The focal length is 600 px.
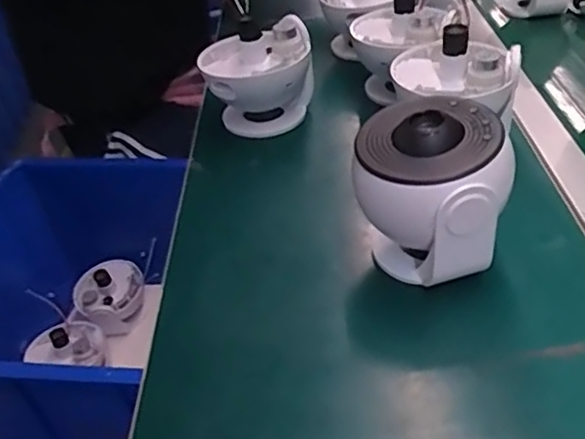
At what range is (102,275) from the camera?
102.0 cm

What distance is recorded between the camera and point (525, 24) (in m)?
0.822

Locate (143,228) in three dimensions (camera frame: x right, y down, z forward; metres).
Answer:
(-0.258, 0.017, 1.057)

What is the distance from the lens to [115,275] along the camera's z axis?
1.040m

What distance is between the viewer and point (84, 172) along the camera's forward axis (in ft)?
3.245

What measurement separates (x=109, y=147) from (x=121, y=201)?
3.67 inches

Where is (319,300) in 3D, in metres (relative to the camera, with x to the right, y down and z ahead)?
(0.021, 0.062, 0.456)

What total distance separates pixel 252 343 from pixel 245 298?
1.62 inches

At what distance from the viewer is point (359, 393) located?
40.2 cm

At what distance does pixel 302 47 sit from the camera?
2.037ft

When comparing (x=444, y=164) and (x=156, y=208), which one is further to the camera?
(x=156, y=208)

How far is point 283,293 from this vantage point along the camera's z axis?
463mm

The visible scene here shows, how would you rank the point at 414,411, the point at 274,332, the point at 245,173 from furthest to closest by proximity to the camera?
the point at 245,173 → the point at 274,332 → the point at 414,411

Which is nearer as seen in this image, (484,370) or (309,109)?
(484,370)

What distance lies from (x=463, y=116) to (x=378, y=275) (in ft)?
0.455

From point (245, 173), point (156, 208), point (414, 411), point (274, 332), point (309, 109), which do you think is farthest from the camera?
point (156, 208)

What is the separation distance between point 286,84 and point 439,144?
0.830ft

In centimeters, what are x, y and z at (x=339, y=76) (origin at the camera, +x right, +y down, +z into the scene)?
(6.3, -18.9, 79.2)

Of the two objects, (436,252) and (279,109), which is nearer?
(436,252)

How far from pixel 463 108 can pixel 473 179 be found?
0.255 ft

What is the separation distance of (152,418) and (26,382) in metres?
0.310

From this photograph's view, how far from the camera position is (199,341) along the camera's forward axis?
437mm

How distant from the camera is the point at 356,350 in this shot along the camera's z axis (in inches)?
16.73
